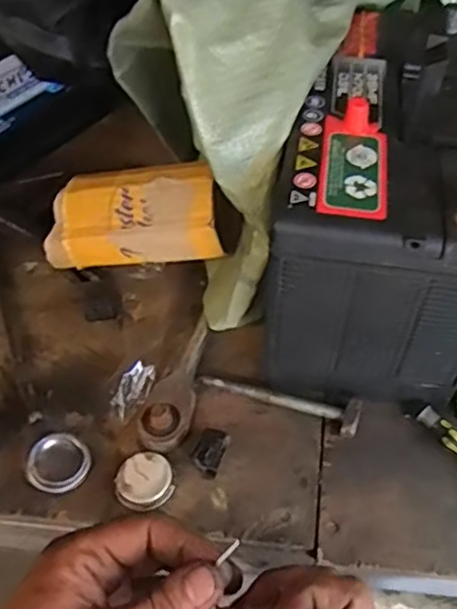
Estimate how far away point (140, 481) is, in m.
0.47
